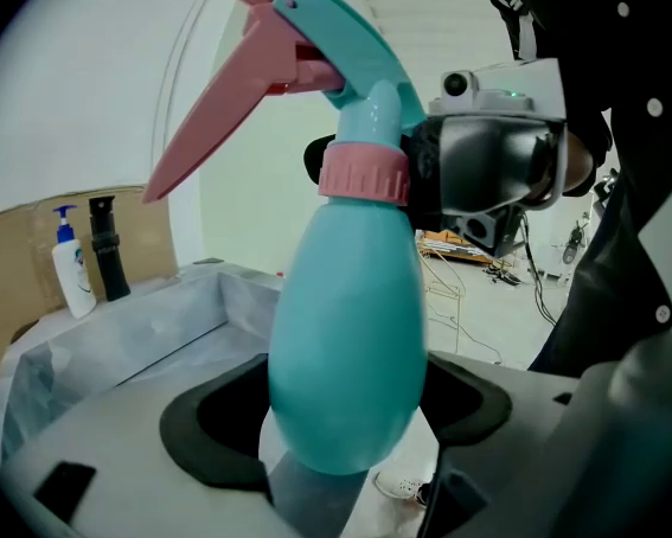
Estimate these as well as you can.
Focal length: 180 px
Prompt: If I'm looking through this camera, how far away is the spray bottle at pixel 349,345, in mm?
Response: 64 mm.

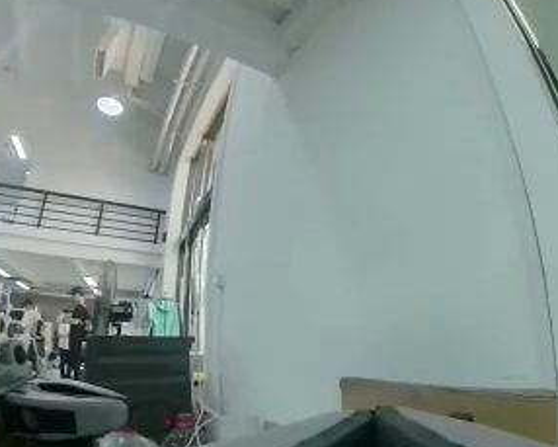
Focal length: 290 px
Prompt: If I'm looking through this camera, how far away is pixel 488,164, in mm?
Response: 543 mm.

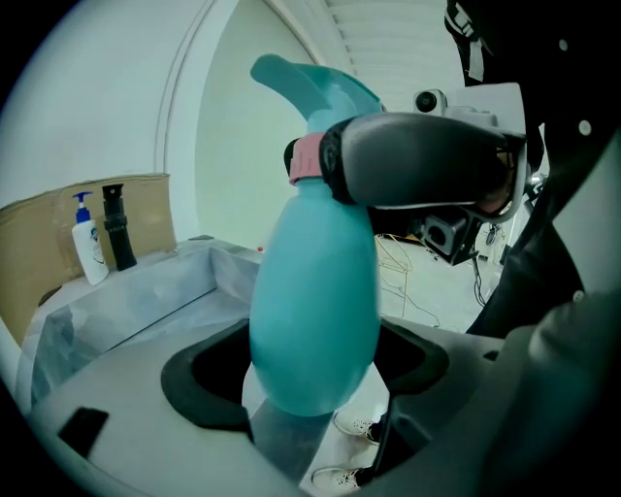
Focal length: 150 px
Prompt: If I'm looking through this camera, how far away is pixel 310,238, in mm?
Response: 67 mm.

